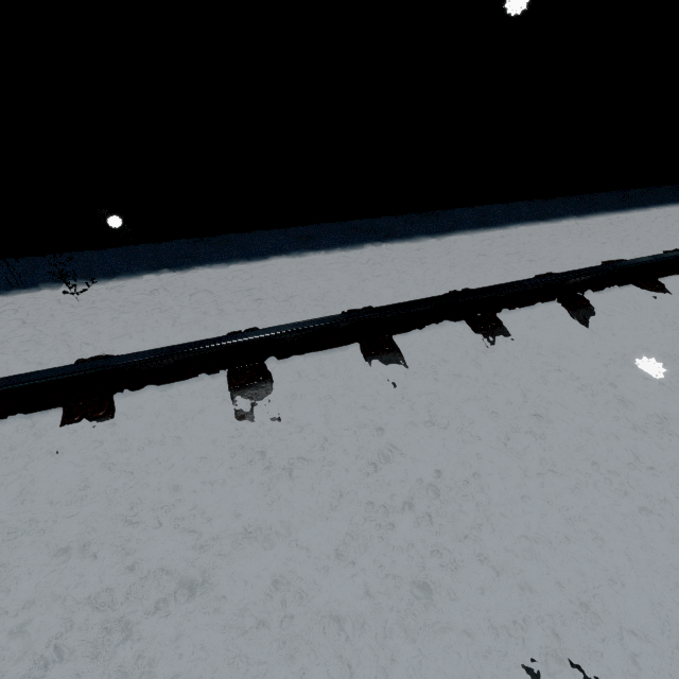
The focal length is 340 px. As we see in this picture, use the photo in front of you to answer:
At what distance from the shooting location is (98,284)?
2.67 m

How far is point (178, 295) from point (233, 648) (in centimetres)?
211

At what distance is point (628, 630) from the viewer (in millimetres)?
1312

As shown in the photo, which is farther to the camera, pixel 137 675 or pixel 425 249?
pixel 425 249

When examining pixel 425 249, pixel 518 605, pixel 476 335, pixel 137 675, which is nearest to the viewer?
pixel 137 675

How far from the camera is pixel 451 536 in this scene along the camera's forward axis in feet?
4.90

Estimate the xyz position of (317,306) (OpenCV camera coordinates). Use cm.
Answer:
(-16, -24, 249)

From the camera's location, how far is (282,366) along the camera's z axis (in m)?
2.09

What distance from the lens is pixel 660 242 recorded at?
349 cm

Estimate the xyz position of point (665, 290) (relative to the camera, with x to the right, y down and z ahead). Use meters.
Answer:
(2.77, -0.42, 2.88)

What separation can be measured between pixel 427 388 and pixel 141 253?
271cm

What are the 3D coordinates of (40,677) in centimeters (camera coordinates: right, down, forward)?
(-100, 114, 114)

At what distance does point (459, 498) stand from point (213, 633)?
1.16 m

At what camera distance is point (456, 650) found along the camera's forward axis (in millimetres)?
1239

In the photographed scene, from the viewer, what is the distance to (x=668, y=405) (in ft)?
6.80

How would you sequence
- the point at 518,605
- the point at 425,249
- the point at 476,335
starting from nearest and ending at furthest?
1. the point at 518,605
2. the point at 476,335
3. the point at 425,249

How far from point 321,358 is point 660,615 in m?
1.87

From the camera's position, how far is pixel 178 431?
1.76 m

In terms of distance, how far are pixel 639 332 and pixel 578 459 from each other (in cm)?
136

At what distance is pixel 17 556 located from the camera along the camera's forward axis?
137 cm

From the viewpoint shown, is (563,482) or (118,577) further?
(563,482)

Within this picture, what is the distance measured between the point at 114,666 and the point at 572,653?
5.35 ft

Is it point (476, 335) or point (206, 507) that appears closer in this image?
point (206, 507)
